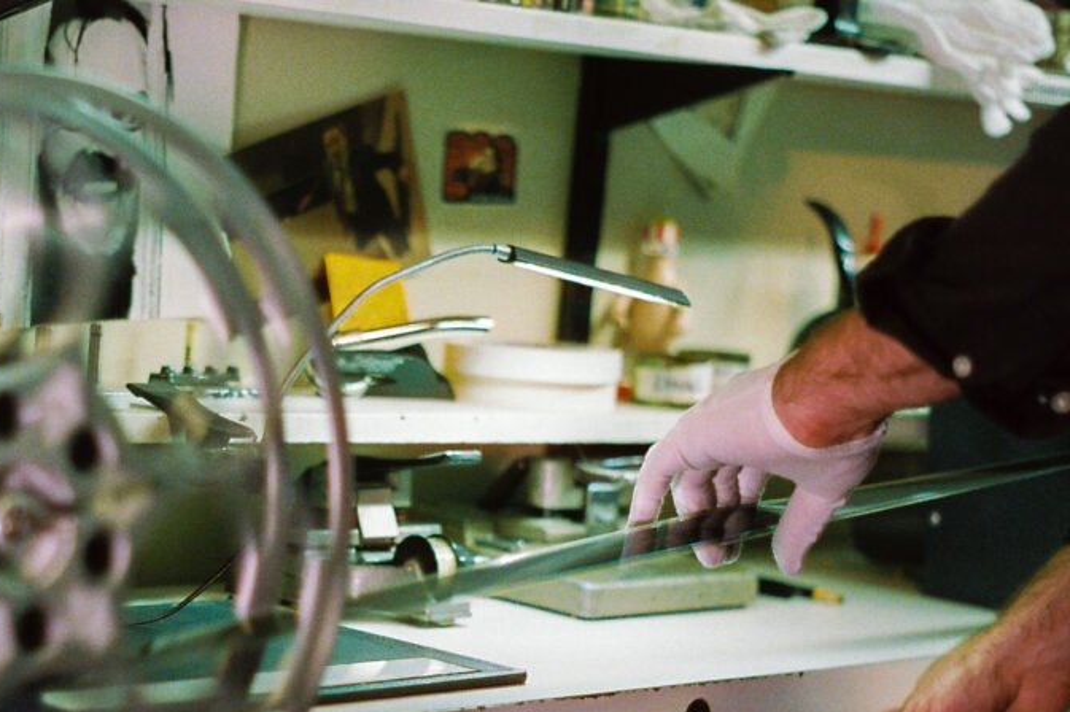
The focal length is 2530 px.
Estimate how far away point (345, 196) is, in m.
2.00
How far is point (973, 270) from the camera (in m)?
1.39
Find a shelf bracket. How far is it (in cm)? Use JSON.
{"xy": [592, 147], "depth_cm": 213.4}
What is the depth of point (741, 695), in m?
1.63
